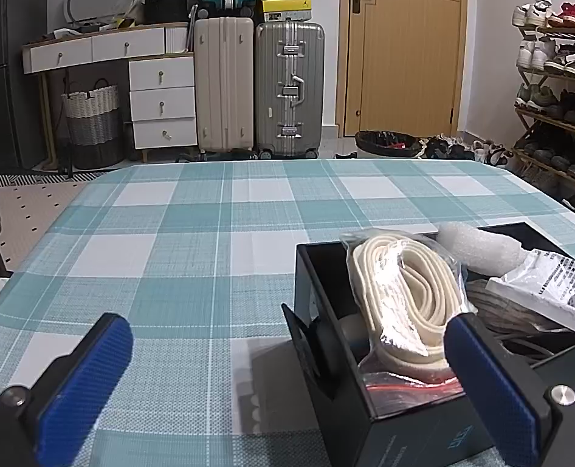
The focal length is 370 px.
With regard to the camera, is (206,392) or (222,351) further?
(222,351)

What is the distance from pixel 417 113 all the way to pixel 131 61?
6.168 ft

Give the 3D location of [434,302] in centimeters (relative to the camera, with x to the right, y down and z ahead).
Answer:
(7.0, 3.4, 16.7)

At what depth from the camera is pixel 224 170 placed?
53.6cm

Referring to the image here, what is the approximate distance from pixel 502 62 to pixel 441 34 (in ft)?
1.62

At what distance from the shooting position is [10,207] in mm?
1412

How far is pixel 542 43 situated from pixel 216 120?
1663mm

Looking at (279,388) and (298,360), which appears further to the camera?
(298,360)

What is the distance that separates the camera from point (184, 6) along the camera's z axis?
5.236 feet

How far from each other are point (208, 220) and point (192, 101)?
1.57 m

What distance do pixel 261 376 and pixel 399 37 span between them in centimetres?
247.8

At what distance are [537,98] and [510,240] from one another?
1703mm

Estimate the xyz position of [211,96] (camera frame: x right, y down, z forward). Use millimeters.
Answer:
(-385, -681, 1756)

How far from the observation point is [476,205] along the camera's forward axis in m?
0.45

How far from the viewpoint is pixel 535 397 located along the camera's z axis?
6.3 cm

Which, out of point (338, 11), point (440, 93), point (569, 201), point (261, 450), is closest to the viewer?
point (261, 450)

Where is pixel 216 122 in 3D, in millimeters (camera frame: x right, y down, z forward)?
(-367, -562, 1827)

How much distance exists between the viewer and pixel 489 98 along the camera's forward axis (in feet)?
6.92

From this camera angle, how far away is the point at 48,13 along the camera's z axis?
1705 mm

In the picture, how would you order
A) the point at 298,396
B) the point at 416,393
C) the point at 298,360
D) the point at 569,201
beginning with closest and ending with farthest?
the point at 416,393 < the point at 298,396 < the point at 298,360 < the point at 569,201

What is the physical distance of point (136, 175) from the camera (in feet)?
1.68

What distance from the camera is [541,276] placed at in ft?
0.57

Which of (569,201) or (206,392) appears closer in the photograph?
(206,392)
